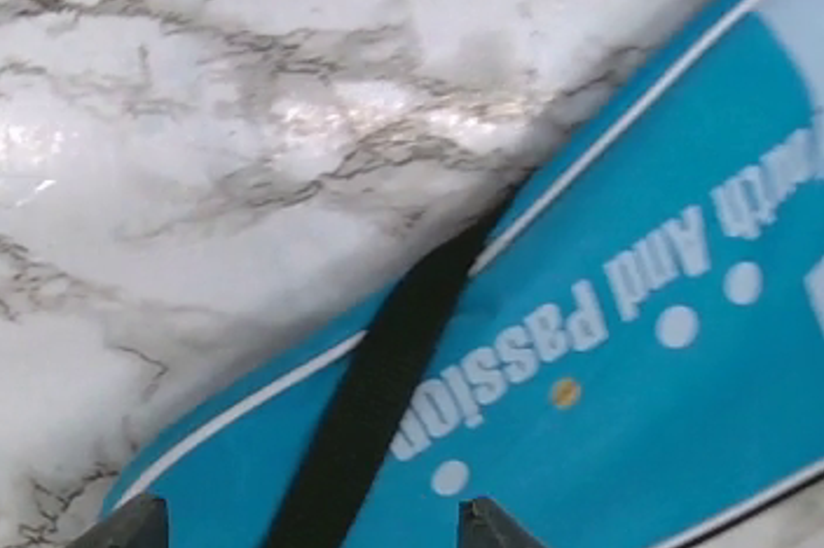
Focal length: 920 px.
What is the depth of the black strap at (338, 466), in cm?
23.0
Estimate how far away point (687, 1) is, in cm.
27.5
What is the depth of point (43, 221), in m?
0.238
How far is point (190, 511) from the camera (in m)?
0.233
